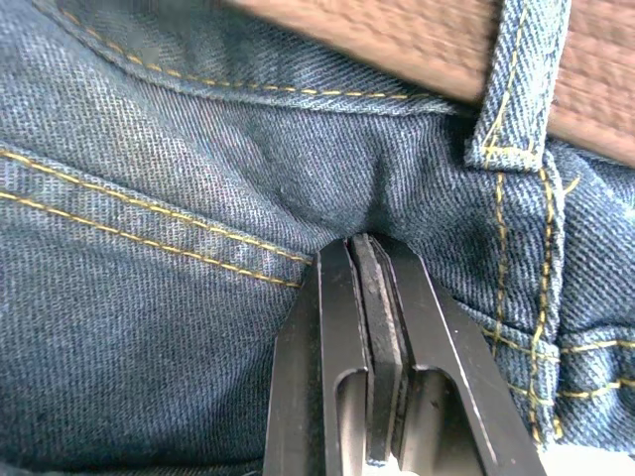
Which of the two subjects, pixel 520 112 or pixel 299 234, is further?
pixel 299 234

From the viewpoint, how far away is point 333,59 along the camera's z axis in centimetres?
7.3

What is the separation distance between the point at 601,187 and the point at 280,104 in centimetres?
6.2

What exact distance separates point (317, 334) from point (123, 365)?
1.74 inches

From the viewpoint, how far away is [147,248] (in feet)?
0.254

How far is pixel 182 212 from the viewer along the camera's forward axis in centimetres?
8.1

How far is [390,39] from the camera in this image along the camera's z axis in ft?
0.219

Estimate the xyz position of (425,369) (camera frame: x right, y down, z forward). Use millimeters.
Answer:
(16, 20, 57)

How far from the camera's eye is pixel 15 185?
0.070m

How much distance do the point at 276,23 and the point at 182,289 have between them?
5.5 centimetres

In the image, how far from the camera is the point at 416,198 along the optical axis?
0.080 metres

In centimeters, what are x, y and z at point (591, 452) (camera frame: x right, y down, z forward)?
(5.5, 4.4, 7.6)

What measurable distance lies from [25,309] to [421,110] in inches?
3.29

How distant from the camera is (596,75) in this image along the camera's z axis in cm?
6.8

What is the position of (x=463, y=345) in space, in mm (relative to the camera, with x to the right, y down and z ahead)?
(23, 18, 61)

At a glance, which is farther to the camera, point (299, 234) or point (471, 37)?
point (299, 234)

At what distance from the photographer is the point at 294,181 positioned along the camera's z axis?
0.087 meters

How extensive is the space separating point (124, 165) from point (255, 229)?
29 mm

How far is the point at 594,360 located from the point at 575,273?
0.053 ft

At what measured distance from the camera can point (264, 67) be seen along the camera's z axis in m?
0.076
